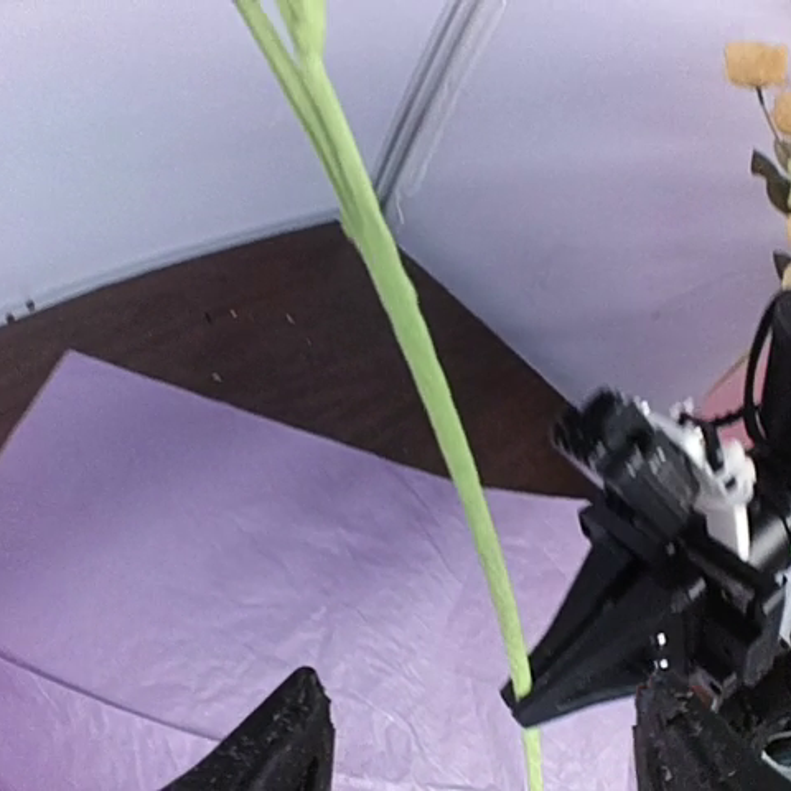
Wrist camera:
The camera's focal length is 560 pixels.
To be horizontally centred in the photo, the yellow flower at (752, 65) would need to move left.
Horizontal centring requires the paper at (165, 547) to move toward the right.
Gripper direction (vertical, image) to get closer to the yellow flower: up.
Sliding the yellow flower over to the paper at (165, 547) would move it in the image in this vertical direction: down.
